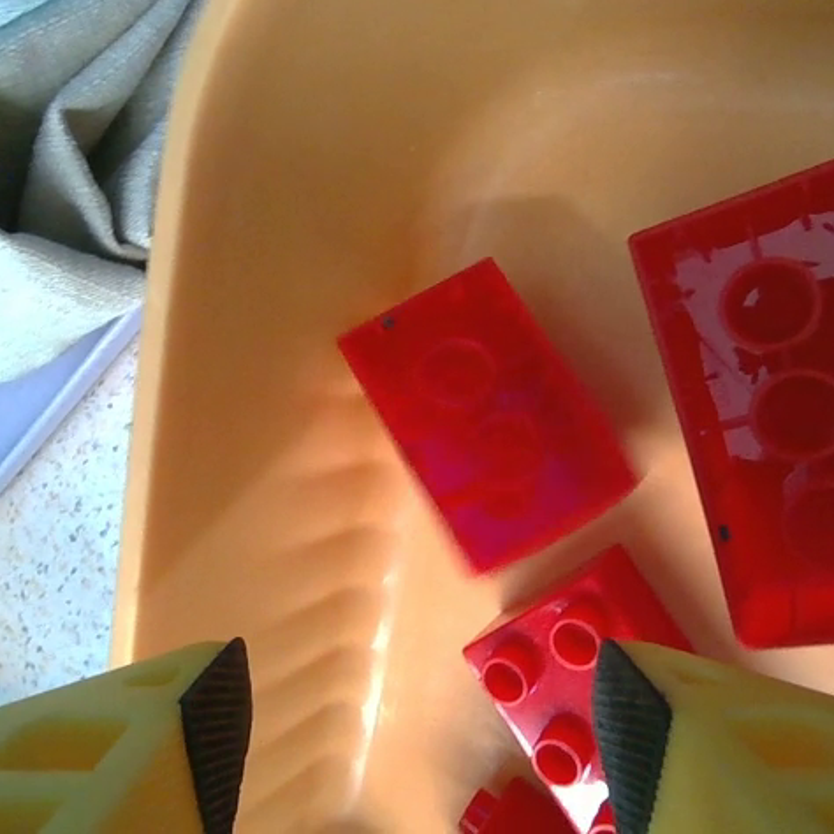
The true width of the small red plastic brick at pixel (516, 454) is 1.2 inches.
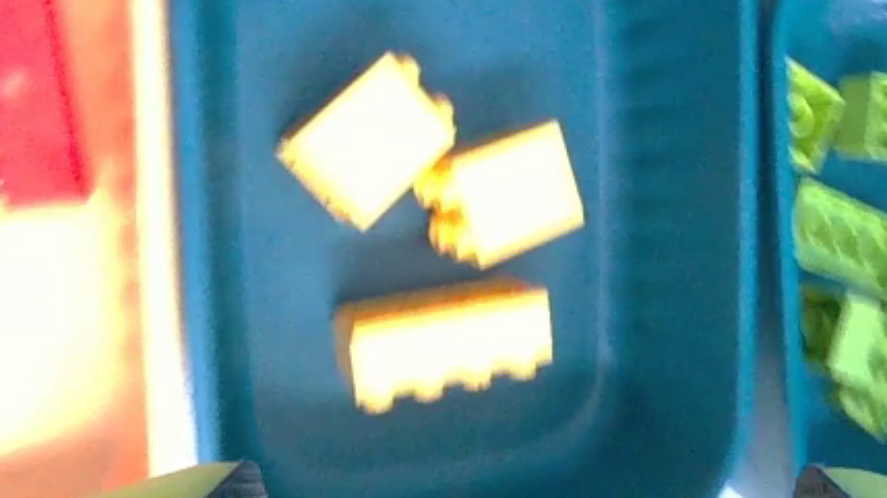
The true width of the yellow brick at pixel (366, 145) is 1.7 inches.
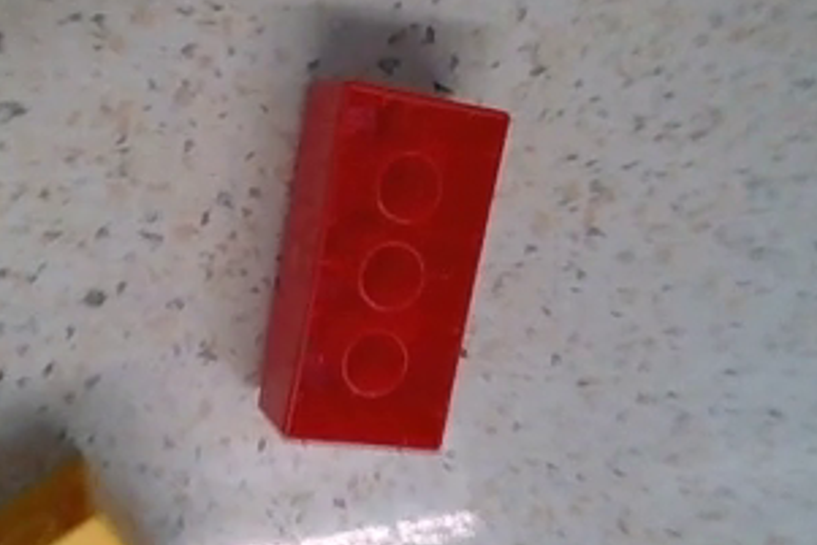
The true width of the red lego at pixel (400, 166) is 1.4 inches.
